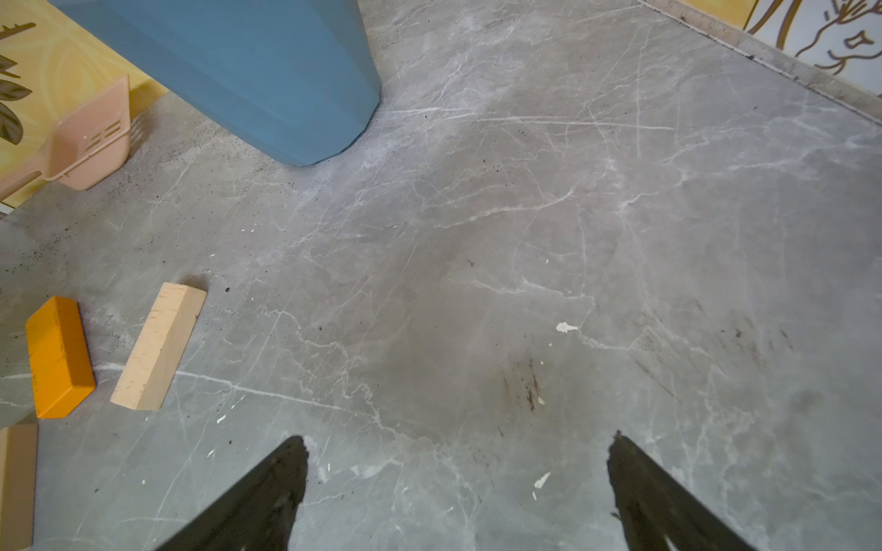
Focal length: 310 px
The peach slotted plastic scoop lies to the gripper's left.
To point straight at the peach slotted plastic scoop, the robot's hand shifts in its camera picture up.
